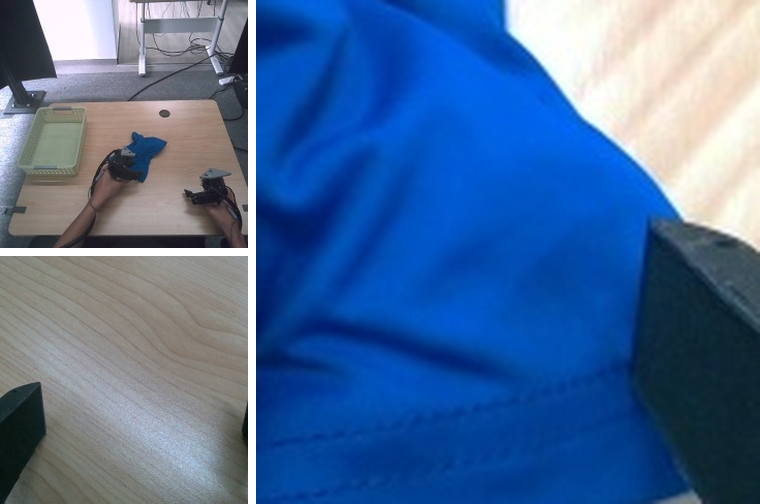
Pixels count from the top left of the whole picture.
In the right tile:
Say the depth of pixel [272, 378].
Close to 9.4 centimetres.
How much distance separates the camera from pixel [418, 126]?
11.4 centimetres from the camera.
pixel [455, 363] further than 5 centimetres from cam
Yep.
What's the camera's distance to pixel [476, 472]?
Depth: 9.3 centimetres.
what is distance between pixel [601, 93] and pixel [418, 312]
Around 6.4 centimetres, point to point.
